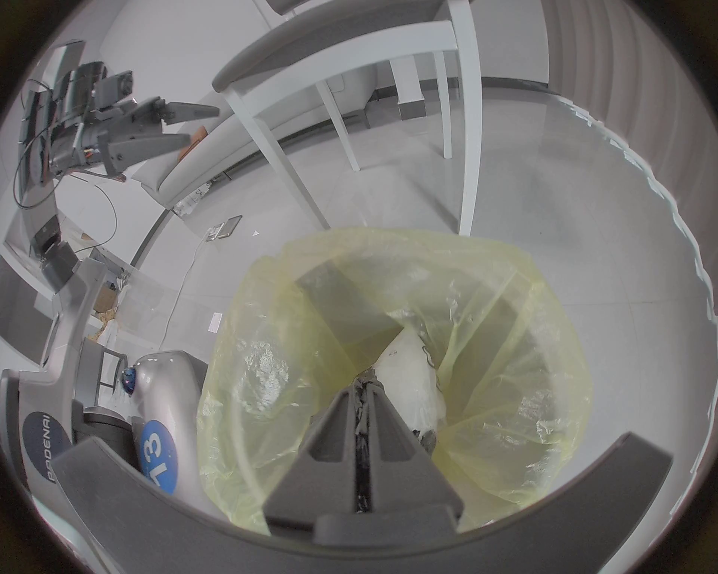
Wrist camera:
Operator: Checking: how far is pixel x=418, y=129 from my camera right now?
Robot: around 70.6 cm
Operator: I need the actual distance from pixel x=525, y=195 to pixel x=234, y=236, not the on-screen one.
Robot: around 107.9 cm
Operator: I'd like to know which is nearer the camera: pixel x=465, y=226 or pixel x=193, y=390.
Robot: pixel x=193, y=390
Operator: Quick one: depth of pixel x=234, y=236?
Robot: around 77.6 cm
